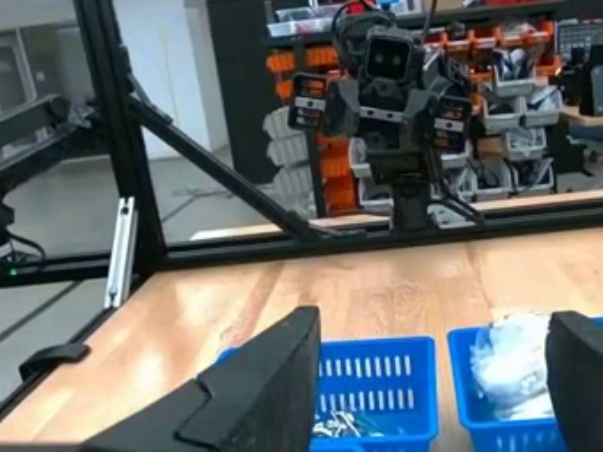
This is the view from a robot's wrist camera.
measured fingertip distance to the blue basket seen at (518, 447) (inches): 9.0
